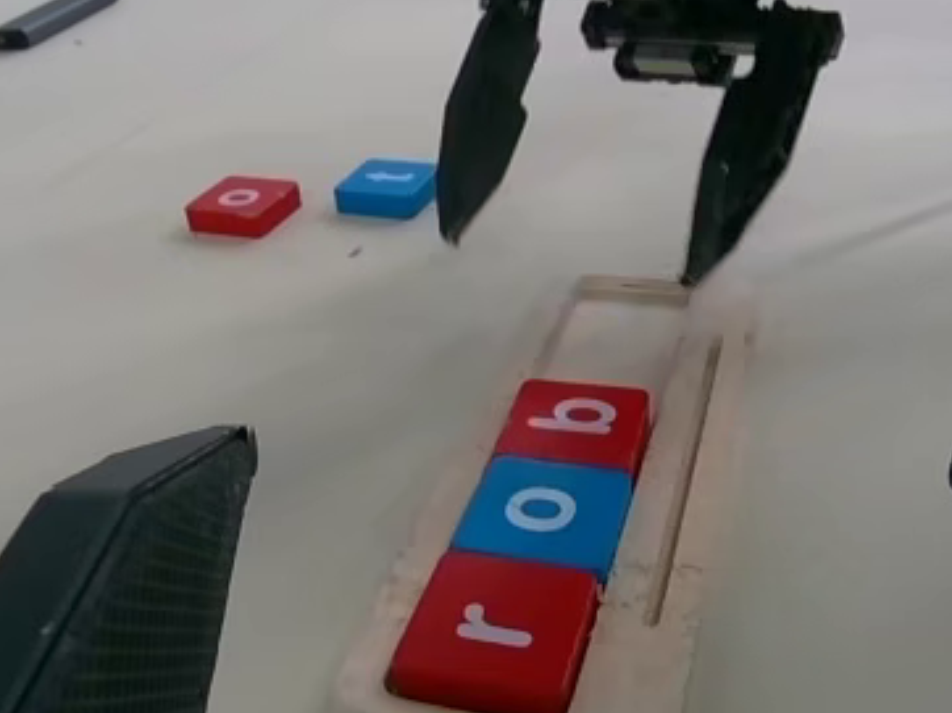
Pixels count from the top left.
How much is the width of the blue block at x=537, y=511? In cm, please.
3.2 centimeters
